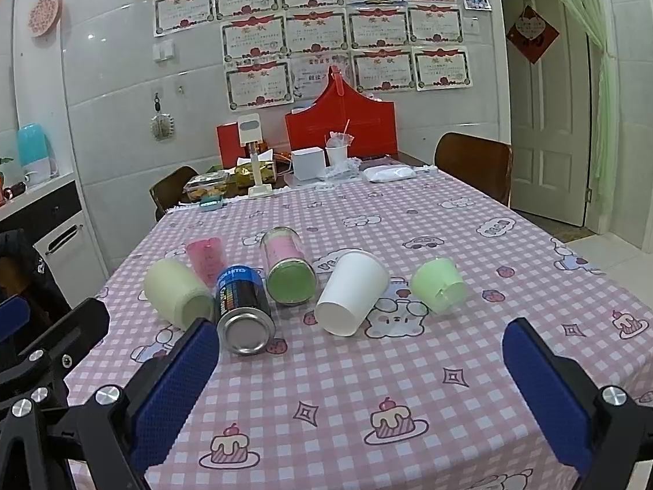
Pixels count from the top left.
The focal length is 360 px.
Question: For a person facing the camera, which one is on their left, the pink cup at <205, 253> or the white paper cup at <359, 279>?
Answer: the white paper cup

Question: Numbering them 1 and 2 from the right in this photo, which gets number 1, the light green cup at <436, 281> or the pink cup at <205, 253>?
Answer: the light green cup

Question: Which way should the camera pan to push the light green cup at <436, 281> out of the frame as quickly as possible: right or left?
Answer: left

